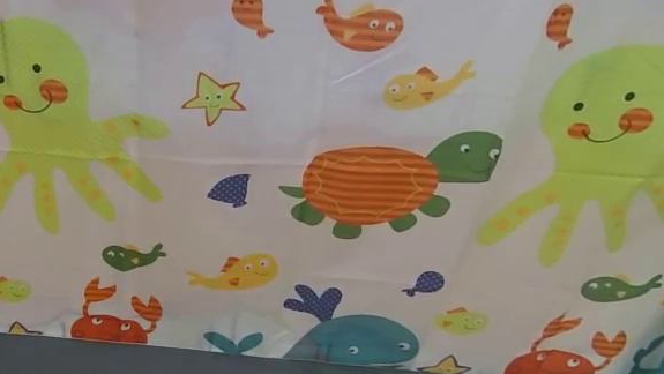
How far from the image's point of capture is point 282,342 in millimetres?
757

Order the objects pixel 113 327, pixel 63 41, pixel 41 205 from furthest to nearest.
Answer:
1. pixel 113 327
2. pixel 41 205
3. pixel 63 41

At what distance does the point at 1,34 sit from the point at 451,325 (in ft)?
2.201

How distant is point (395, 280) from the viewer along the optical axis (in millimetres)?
733

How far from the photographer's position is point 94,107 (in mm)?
583

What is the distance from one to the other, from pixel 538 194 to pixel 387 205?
162 mm

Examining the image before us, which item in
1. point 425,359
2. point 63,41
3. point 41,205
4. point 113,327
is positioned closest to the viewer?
point 63,41

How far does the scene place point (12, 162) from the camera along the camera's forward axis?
1.956 ft

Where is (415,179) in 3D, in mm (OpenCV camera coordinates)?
(89, -8, 679)

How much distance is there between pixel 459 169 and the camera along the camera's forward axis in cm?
66.8

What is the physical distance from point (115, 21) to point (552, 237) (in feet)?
1.839

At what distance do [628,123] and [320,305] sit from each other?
391mm

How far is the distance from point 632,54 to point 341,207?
0.317m

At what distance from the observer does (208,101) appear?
59.5 cm

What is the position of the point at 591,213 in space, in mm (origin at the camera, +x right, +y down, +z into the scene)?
(280, 38, 729)

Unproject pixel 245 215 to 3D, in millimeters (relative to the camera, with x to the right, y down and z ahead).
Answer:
(-101, 36, 674)

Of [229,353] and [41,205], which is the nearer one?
[41,205]

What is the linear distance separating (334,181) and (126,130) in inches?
9.63

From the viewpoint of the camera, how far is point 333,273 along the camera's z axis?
28.59 inches

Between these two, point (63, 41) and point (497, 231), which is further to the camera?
point (497, 231)

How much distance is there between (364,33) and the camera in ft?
1.971

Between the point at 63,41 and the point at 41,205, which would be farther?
the point at 41,205

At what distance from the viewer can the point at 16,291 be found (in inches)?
26.56
